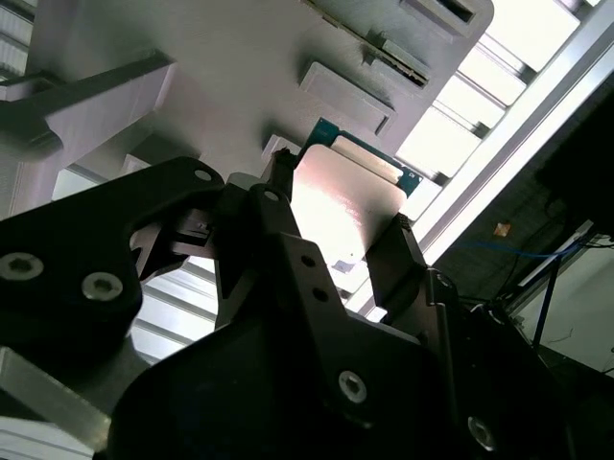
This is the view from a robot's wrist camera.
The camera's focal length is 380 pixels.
Let me know the depth of the flat silvery-grey square cpu near (345, 205). Tell me briefly. Answer: Looks like 15.2 centimeters.
How much is the distance from point (233, 16) to the flat silvery-grey square cpu near (345, 205)? Tell me briefly. Answer: About 13.1 centimeters.
Need to know the nearer one: point (284, 136) or point (310, 149). Tell me briefly. Answer: Point (310, 149).
